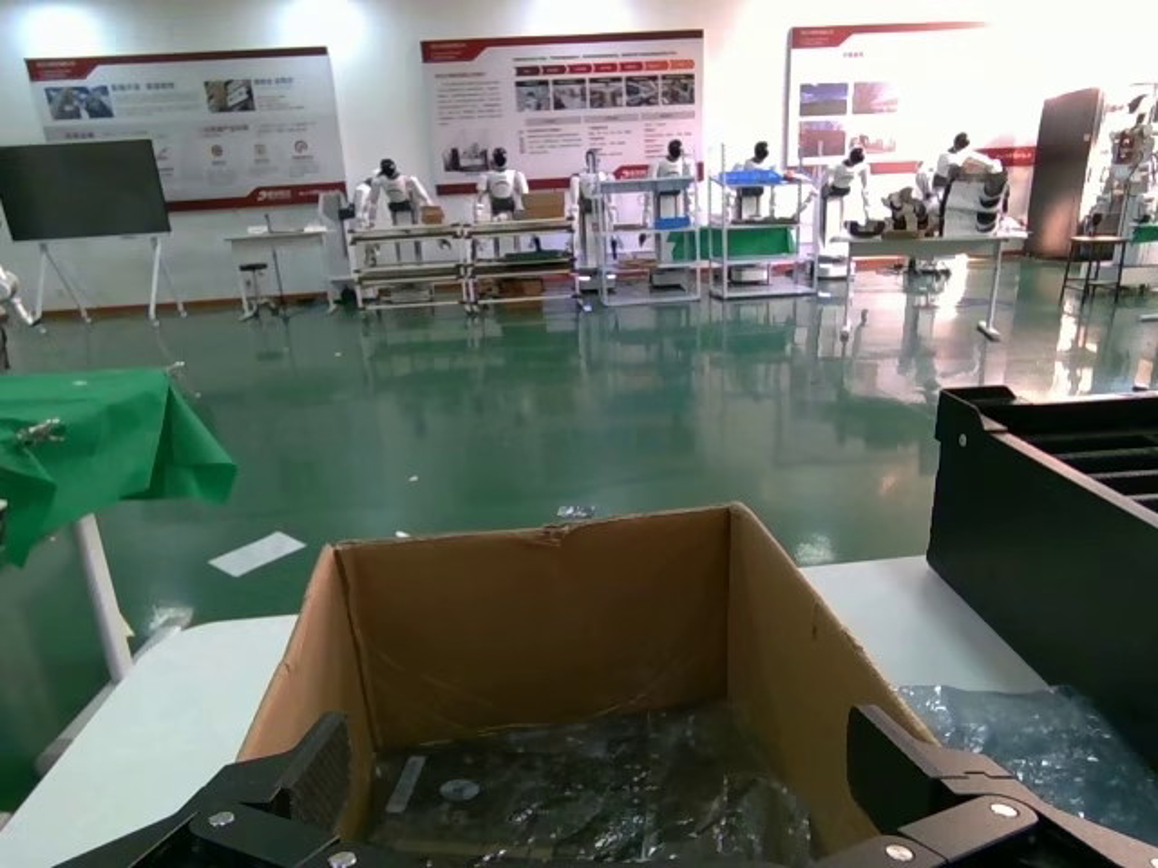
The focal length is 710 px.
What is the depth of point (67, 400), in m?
1.45
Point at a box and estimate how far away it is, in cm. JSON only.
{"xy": [444, 637], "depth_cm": 42.3}
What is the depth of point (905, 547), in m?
2.16
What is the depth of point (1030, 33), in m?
6.02
